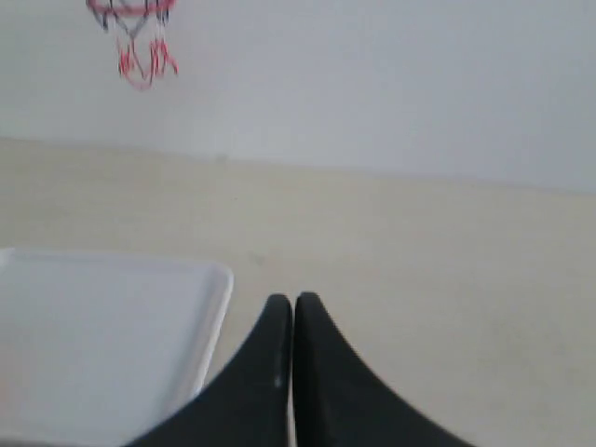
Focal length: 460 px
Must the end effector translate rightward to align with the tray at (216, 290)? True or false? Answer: false
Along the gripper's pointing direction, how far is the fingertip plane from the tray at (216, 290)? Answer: about 28.9 cm
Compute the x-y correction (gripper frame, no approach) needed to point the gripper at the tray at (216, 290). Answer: left: 7.4 cm, then down: 16.2 cm
